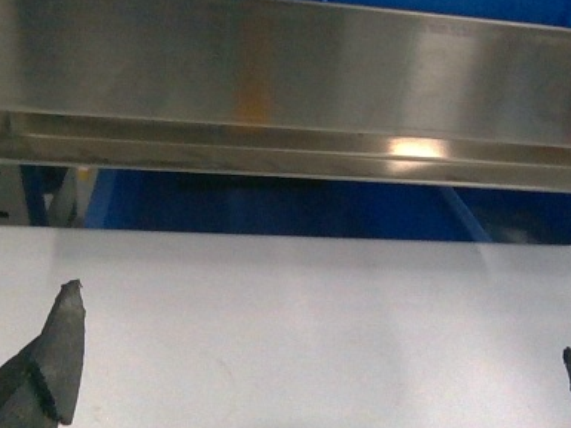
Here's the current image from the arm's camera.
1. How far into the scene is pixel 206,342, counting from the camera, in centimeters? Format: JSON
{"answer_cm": 35.0}
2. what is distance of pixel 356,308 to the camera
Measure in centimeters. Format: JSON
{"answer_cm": 38.7}
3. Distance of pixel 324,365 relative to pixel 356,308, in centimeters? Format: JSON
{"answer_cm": 5.1}
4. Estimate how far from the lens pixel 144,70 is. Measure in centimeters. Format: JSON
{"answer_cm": 30.3}
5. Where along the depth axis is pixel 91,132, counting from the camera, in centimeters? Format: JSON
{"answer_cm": 33.5}
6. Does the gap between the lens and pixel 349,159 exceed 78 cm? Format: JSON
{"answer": false}
